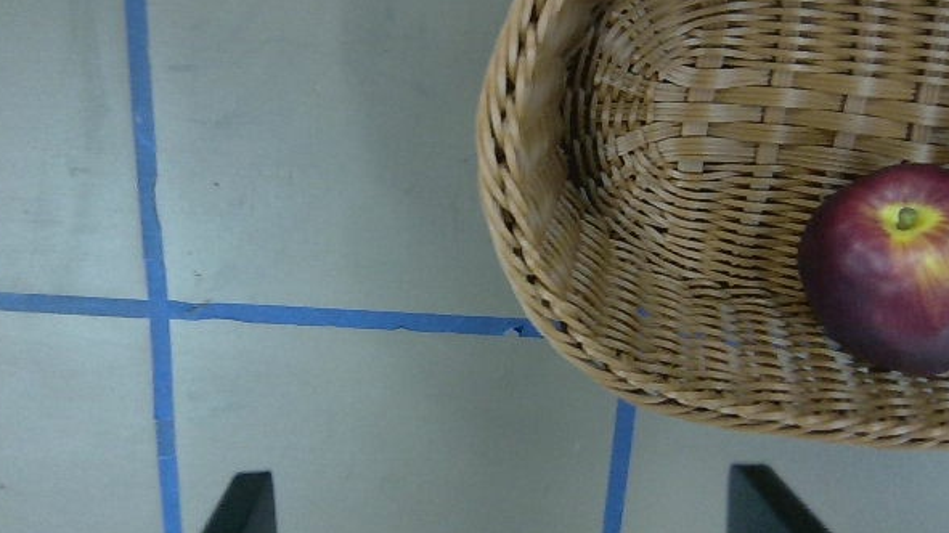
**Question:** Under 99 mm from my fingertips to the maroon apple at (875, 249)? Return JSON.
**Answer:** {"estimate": false}

